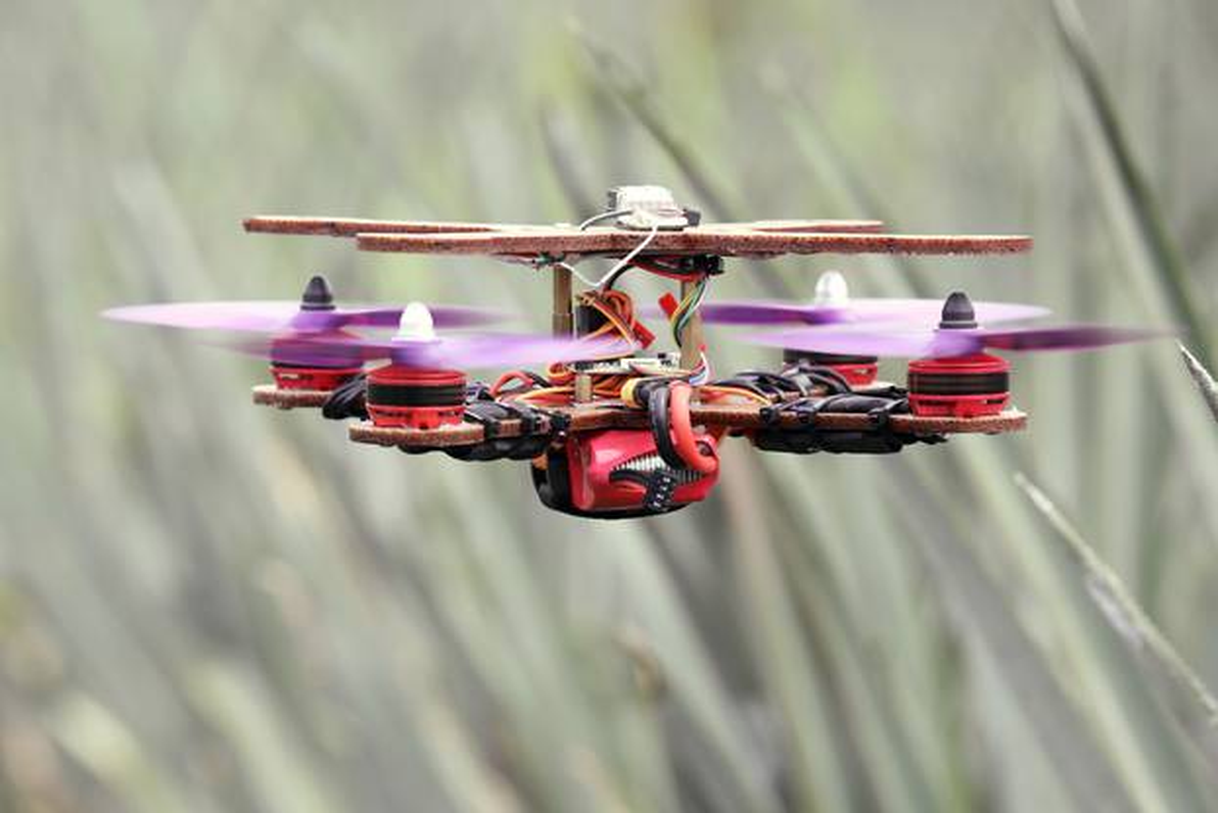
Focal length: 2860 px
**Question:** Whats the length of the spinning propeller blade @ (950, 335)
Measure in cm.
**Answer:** 12 centimetres

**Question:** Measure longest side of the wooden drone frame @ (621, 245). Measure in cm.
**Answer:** 23 centimetres

